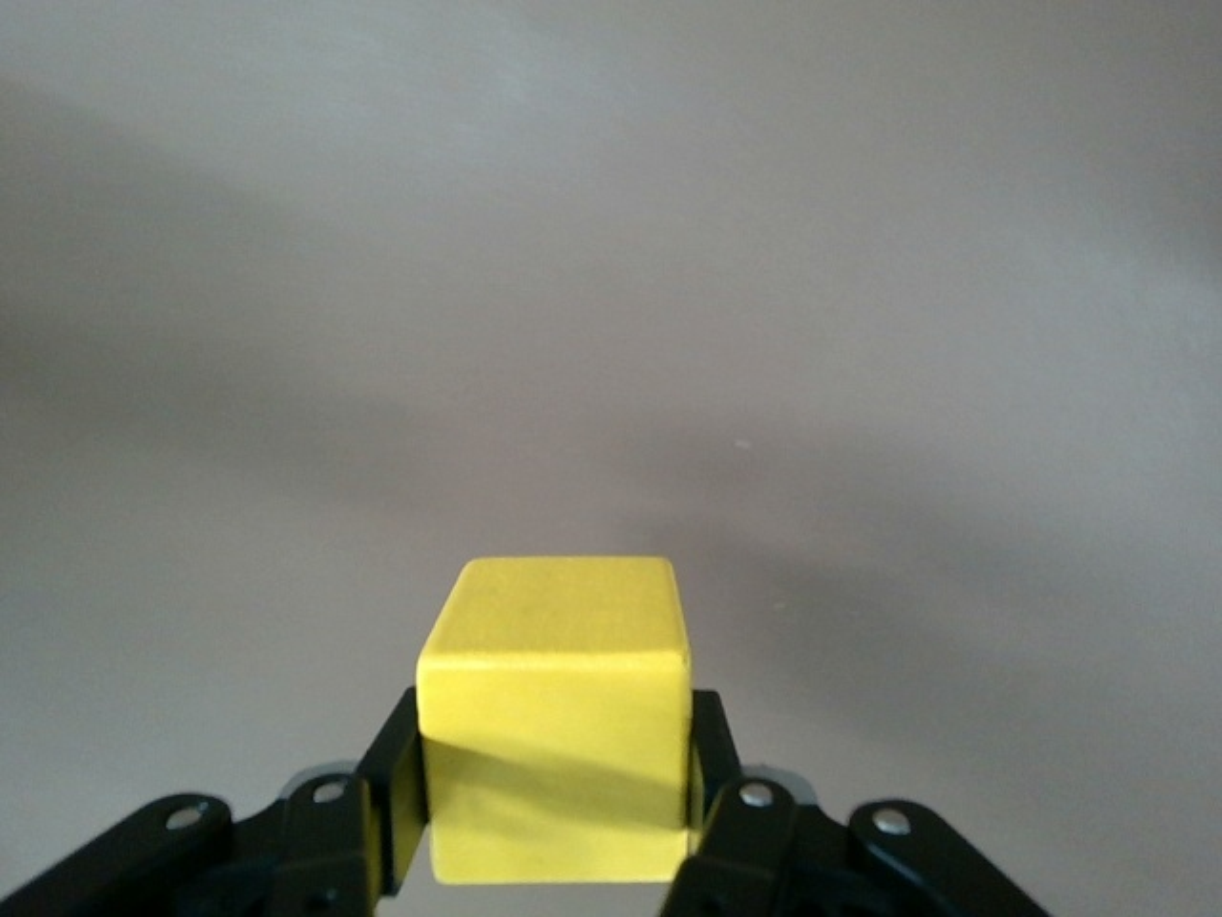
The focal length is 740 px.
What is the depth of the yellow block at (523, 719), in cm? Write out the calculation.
Physical size ≈ 4.9 cm
Edges: (419, 721), (690, 718)
Size in the image = √((690 − 419)² + (721 − 718)²) = 271 px
Depth = focal length × physical size ÷ size in the image = 740 × 4.9 ÷ 271 = 13.4 cm
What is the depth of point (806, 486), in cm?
35.1
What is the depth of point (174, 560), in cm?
38.9
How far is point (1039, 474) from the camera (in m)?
0.341
